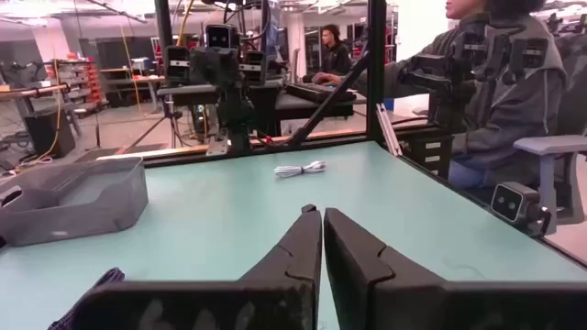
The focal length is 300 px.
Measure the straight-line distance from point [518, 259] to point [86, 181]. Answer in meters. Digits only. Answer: 0.701
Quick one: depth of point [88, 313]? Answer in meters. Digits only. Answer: 0.035
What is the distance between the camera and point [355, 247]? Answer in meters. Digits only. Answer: 0.074
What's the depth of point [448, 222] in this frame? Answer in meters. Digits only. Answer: 0.435
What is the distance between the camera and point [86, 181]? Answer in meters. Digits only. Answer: 0.558
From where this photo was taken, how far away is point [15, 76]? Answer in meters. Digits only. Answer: 3.377
